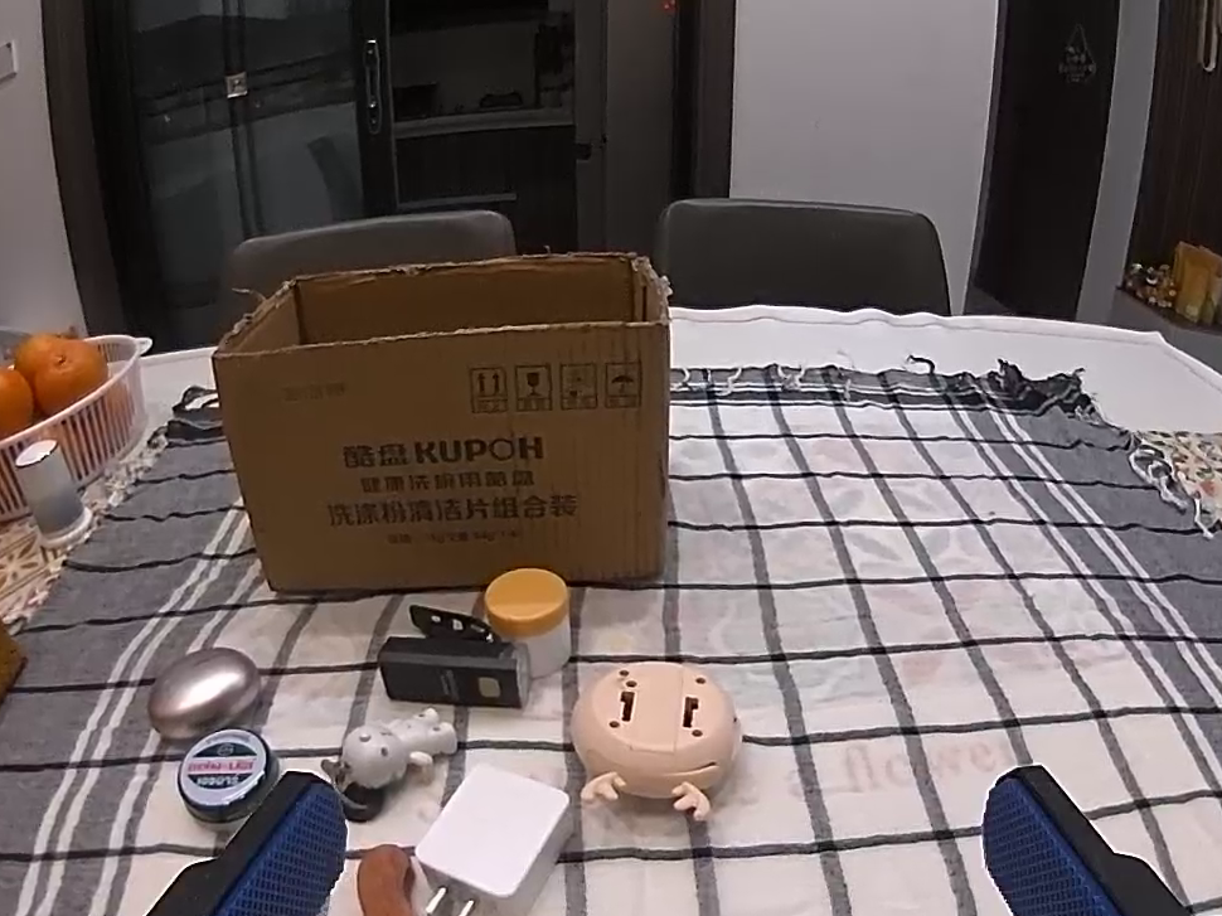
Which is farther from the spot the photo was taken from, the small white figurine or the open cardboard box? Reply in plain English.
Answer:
From the camera's viewpoint, the farther of the small white figurine and the open cardboard box is the open cardboard box.
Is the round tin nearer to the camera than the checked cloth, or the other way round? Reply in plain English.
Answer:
Between the checked cloth and the round tin, the lens is nearest to the round tin.
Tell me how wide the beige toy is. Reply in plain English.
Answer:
The beige toy is roughly 6.8 cm across.
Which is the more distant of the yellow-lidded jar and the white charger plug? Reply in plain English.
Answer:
Comparing the yellow-lidded jar with the white charger plug, the object at greater depth is the yellow-lidded jar.
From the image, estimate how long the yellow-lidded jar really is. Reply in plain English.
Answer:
Lengthwise, the yellow-lidded jar comes in at around 5.5 cm.
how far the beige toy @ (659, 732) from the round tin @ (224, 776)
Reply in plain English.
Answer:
The distance from the beige toy to the round tin is 19.1 cm.
